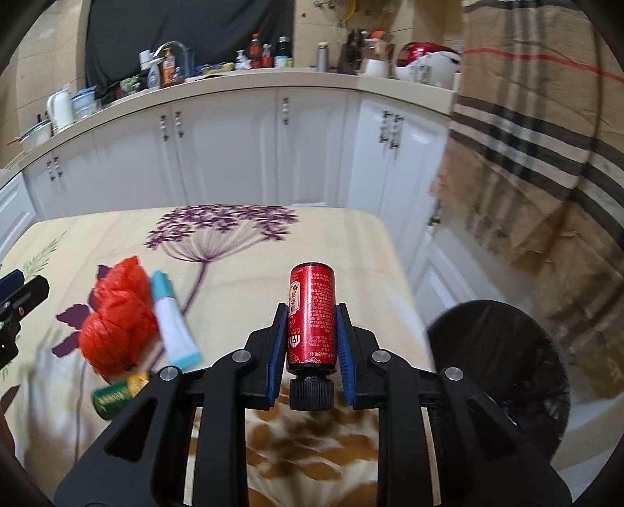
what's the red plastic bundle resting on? the floral tablecloth
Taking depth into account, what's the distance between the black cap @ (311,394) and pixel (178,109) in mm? 1038
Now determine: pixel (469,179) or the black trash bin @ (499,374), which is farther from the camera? pixel (469,179)
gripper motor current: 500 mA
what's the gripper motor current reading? 500 mA
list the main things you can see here A table with a floral cloth, small containers and a tube, white cabinets with a cluttered counter, a plaid cloth and a trash bin.
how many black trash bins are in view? There is one black trash bin.
